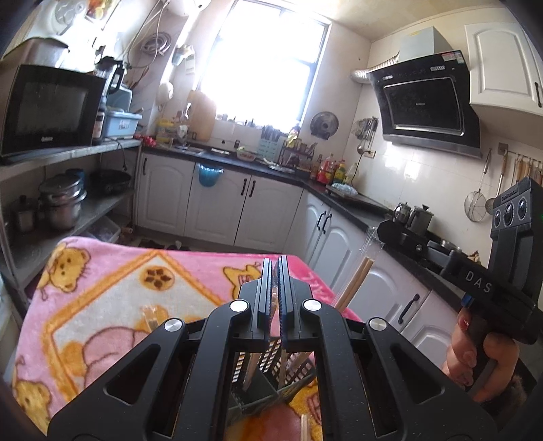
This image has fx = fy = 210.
Say which is nearer to the lens: point column 289, row 132 or point column 117, row 179.
(1) point column 117, row 179
(2) point column 289, row 132
1
Which is closer to where the photo was taken from, point column 386, row 141 or point column 158, row 257?
(1) point column 386, row 141
(2) point column 158, row 257
2
What's the distance to point column 271, row 76 from the camera position?
(1) 1.8 metres
(2) 2.5 metres
1
From the viewpoint of this shot, is point column 333, row 171 under 1 metre away?
(1) Yes
(2) No
2
distance camera point column 229, row 249
(1) 1.7 metres
(2) 0.4 metres
(3) 3.6 metres
(4) 0.8 metres
1
